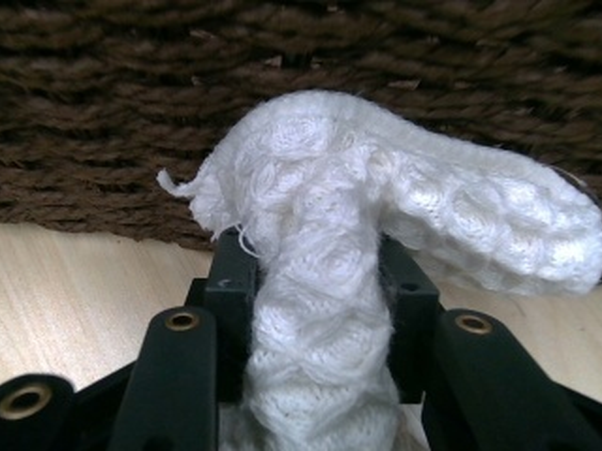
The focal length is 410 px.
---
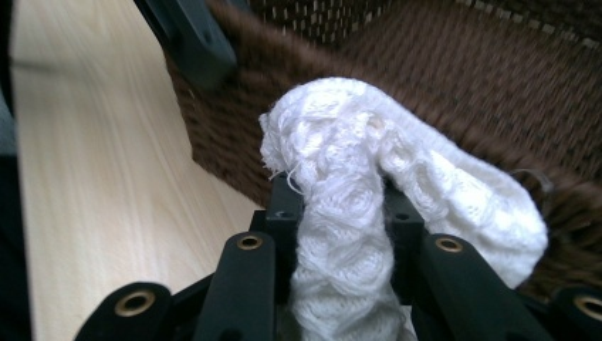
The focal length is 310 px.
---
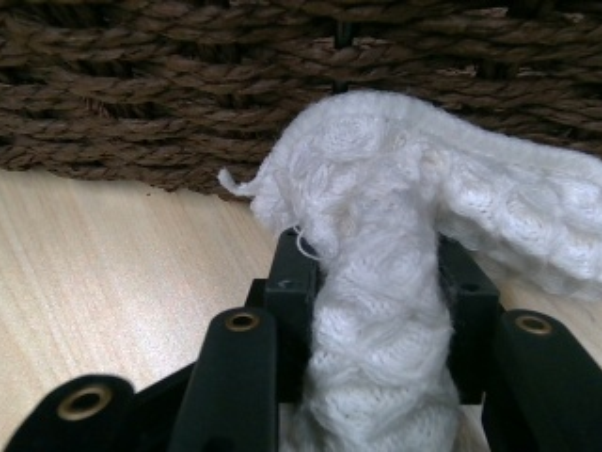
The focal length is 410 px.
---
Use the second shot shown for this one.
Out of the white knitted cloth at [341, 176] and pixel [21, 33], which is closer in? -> white knitted cloth at [341, 176]
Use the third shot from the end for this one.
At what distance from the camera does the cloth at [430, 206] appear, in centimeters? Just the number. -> 8.3
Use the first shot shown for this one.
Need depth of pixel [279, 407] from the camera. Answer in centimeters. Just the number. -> 6.4
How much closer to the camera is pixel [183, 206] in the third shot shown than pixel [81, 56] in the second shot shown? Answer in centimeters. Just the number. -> 13.7
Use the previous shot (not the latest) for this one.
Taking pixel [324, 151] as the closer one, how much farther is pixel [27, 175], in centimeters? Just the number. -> 11.7
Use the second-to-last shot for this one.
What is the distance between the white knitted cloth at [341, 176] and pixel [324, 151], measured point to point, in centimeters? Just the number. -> 0.9
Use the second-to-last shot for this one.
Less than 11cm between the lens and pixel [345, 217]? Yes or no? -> Yes
